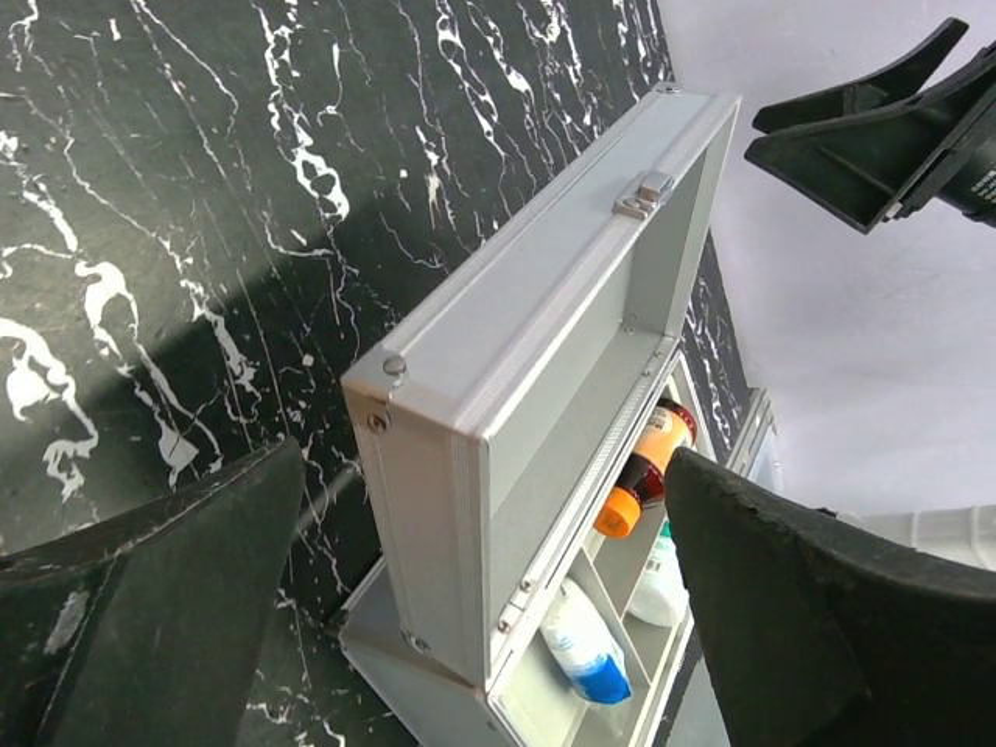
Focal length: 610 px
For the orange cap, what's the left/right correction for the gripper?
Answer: 7.8 cm right.
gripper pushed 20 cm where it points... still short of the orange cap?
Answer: No.
